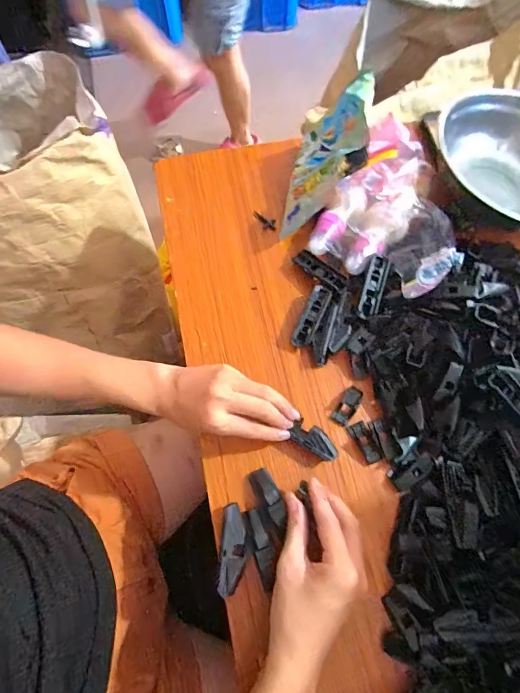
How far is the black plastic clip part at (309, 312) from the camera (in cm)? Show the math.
Endpoints: (325, 287), (297, 347)
Real size ≈ 7.3 cm
Size in pixels = √((325 − 297)² + (347 − 287)²) = 66 px
Focal length ≈ 390 px
Depth = focal length × real size / size in pixels = 390 × 7.3 / 66 = 43.1 cm
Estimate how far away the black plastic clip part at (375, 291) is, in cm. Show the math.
Endpoints: (381, 256), (365, 319)
Real size ≈ 7.0 cm
Size in pixels = √((381 − 365)² + (319 − 256)²) = 65 px
Depth = focal length × real size / size in pixels = 390 × 7.0 / 65 = 42.0 cm
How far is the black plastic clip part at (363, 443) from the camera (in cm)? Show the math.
Endpoints: (354, 423), (378, 462)
Real size ≈ 4.5 cm
Size in pixels = √((378 − 354)² + (462 − 423)²) = 46 px
Depth = focal length × real size / size in pixels = 390 × 4.5 / 46 = 38.2 cm
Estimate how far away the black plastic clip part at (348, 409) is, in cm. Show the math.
Endpoints: (357, 387), (337, 424)
Real size ≈ 4.3 cm
Size in pixels = √((357 − 337)² + (424 − 387)²) = 42 px
Depth = focal length × real size / size in pixels = 390 × 4.3 / 42 = 39.9 cm
